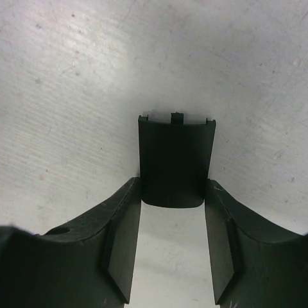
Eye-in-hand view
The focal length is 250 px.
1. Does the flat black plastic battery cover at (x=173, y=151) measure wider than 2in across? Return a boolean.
False
